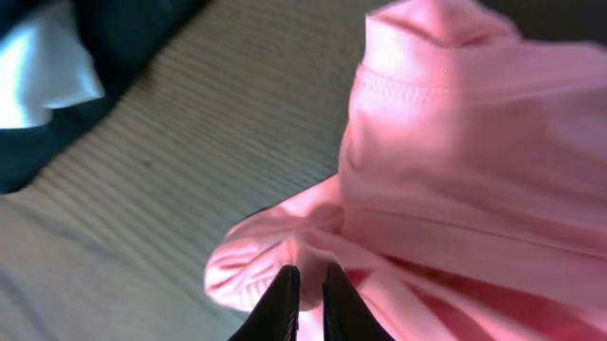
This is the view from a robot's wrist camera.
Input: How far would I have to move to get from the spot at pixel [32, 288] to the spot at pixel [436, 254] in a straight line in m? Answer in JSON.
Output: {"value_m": 0.212}
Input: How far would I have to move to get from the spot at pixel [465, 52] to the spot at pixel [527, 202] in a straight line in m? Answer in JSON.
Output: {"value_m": 0.053}
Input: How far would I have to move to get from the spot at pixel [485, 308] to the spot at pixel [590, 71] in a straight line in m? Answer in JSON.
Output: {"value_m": 0.082}
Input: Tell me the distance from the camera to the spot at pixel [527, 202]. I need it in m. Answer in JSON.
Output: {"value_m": 0.098}
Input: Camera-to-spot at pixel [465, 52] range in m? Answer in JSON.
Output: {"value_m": 0.101}
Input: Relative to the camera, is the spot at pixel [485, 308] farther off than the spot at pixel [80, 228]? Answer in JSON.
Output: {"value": false}
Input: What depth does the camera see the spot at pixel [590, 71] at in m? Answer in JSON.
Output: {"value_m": 0.095}
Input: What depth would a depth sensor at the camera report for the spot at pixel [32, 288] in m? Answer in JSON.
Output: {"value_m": 0.171}
